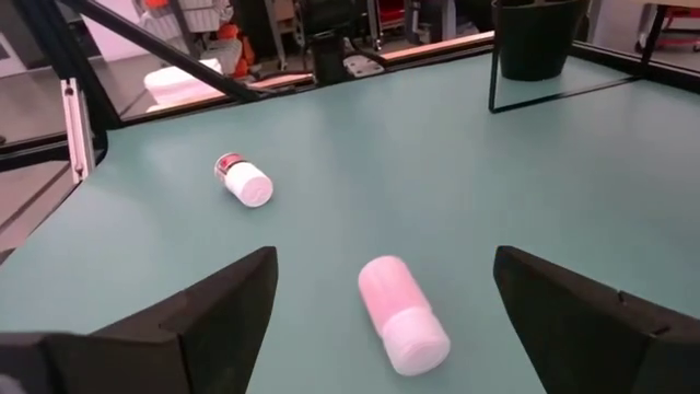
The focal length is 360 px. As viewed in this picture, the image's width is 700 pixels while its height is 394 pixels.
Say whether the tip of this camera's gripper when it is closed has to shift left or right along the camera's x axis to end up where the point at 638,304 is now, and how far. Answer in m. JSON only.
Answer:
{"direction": "right", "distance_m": 0.044}

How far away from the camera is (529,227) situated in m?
0.27

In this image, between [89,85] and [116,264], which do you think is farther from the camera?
[89,85]

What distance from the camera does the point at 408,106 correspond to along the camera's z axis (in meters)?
0.48

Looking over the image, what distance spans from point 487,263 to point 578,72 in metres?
0.40

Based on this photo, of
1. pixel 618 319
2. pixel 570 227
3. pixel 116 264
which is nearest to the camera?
pixel 618 319

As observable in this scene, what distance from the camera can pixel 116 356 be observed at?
4.4cm

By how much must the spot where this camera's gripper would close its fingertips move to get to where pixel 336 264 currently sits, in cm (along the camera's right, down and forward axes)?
(-2.2, 3.1, 15.7)

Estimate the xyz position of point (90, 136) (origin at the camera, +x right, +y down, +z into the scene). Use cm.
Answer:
(-36.8, -8.7, 49.5)

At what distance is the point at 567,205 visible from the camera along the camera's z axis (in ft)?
0.92

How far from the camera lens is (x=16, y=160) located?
543mm

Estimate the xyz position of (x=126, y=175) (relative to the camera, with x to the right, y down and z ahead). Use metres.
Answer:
(-0.280, -0.028, 0.438)

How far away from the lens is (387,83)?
563 millimetres

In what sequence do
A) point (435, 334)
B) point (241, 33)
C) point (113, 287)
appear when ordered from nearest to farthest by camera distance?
point (435, 334) → point (113, 287) → point (241, 33)

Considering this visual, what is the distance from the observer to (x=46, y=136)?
0.57 meters

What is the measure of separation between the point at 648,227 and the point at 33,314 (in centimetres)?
45.8

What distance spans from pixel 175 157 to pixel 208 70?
0.511 ft

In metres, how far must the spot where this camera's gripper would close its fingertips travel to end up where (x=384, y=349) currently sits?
0.12

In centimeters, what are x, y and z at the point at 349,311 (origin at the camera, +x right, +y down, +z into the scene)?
(-0.1, 7.4, 23.0)

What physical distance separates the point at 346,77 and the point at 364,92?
65mm

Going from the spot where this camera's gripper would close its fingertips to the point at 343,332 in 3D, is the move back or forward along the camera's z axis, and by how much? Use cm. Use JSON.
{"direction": "forward", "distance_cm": 10.9}

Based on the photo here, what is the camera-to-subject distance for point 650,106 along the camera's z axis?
38.4cm

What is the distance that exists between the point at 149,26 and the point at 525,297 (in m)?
2.60

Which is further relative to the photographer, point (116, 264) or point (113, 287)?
point (116, 264)

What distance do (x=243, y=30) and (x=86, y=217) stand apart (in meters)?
3.26

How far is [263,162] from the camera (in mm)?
413

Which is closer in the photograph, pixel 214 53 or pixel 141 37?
pixel 141 37
